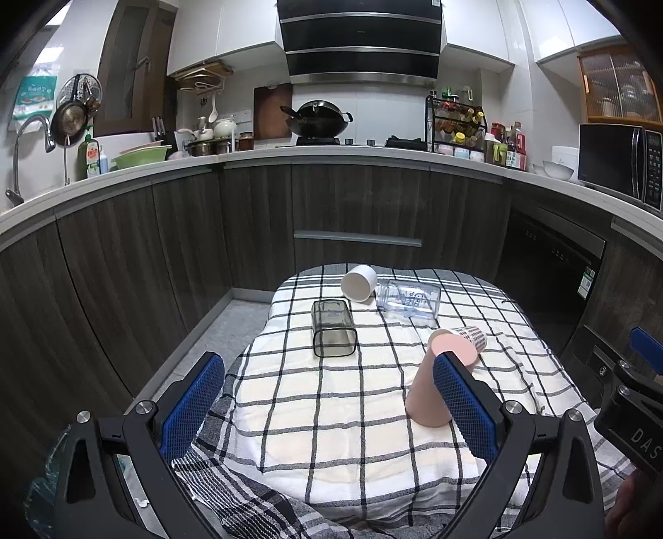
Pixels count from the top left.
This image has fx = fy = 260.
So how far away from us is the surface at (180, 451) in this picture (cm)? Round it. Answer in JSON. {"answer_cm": 6}
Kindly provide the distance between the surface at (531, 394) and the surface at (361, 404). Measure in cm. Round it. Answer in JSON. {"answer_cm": 28}
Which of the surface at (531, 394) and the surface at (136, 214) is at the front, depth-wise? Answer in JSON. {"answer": "surface at (531, 394)"}
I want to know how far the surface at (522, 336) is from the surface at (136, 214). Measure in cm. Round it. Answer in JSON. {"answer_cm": 113}
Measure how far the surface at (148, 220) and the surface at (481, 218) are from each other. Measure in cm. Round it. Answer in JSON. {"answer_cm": 135}
